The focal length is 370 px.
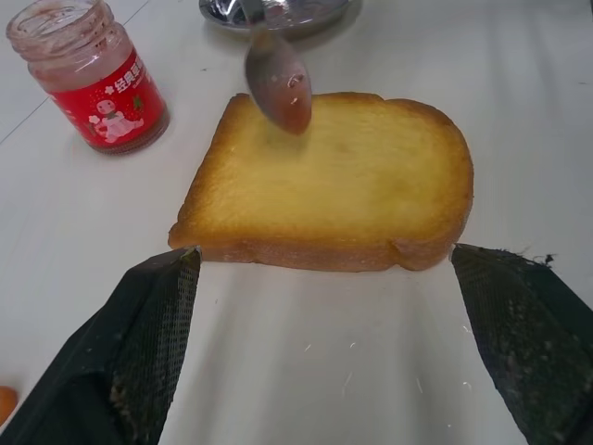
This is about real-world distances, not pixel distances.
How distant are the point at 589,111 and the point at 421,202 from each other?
0.421ft

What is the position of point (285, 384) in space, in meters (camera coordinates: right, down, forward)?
(-0.004, 0.062, 0.143)

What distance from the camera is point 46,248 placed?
0.204m

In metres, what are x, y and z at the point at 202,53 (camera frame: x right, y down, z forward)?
(-0.077, -0.145, 0.301)

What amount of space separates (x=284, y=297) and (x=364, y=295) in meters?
0.035

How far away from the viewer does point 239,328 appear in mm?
160

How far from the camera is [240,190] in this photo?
0.170m

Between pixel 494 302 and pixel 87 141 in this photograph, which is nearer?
pixel 494 302

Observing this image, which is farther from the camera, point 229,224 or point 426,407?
point 229,224

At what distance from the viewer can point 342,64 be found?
26.0cm

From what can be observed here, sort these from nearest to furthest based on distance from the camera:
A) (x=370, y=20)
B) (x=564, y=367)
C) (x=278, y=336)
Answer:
1. (x=564, y=367)
2. (x=278, y=336)
3. (x=370, y=20)

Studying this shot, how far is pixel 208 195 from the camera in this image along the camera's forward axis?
0.170 metres

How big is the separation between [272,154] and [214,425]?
4.75 inches

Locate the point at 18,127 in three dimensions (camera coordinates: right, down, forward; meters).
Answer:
(-0.215, -0.078, 0.281)

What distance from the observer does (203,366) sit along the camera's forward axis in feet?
0.500

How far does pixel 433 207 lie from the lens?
0.502 feet

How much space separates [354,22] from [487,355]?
11.06 inches

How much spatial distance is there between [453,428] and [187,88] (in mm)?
266

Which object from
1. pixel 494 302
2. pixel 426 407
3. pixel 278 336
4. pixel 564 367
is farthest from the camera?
pixel 278 336

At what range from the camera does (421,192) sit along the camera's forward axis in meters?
0.156

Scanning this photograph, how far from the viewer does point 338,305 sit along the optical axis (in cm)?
15.9

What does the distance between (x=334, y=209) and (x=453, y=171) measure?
0.056m
